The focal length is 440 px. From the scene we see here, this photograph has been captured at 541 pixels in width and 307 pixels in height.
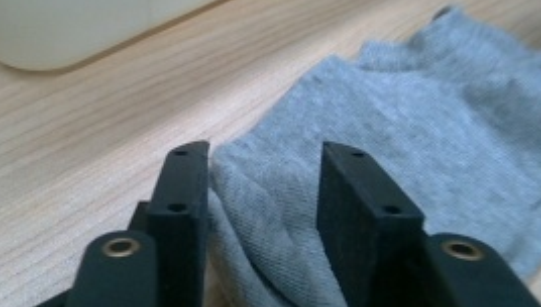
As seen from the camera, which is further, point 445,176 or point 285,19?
point 285,19

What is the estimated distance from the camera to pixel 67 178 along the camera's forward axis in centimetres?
13.1

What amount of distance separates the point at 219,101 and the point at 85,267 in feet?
0.343

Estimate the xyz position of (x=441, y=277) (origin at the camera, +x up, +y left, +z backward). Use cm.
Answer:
(-1.7, -2.4, -6.4)

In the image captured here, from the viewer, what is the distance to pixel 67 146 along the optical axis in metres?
0.138

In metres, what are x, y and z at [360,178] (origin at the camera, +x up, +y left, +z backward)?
(-0.005, -0.017, -0.085)

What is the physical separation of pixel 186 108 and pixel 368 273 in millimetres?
99

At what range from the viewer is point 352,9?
7.96 inches

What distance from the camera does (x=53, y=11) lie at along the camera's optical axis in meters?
0.134

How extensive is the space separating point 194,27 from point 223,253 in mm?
113

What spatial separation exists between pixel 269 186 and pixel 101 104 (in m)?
0.075

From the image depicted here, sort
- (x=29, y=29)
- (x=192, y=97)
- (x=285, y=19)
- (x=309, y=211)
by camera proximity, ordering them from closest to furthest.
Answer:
(x=309, y=211), (x=29, y=29), (x=192, y=97), (x=285, y=19)

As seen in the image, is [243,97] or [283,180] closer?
[283,180]

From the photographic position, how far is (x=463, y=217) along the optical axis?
114mm

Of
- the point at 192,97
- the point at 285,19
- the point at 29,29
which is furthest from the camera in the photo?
the point at 285,19

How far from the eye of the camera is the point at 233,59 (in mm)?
173

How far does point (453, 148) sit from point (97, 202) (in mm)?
105

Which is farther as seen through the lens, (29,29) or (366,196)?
(29,29)

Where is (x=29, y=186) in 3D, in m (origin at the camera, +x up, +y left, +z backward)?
(-0.010, 0.074, -0.128)

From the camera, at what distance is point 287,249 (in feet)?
0.328

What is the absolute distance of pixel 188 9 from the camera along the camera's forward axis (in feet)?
0.580

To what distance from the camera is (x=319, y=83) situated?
0.462 feet

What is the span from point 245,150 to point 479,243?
71mm
